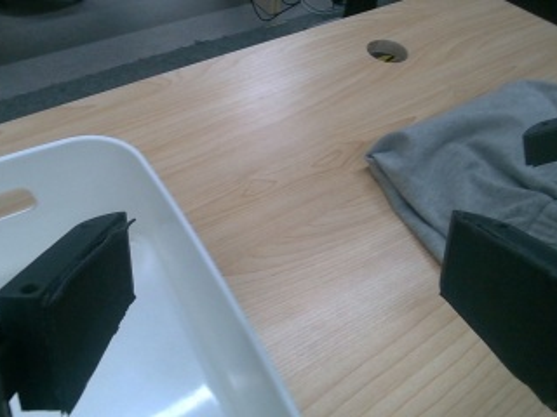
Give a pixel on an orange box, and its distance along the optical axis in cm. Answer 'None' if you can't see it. None
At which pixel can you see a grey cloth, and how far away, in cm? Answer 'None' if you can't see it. (451, 164), 31 centimeters
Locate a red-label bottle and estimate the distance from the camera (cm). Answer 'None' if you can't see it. None
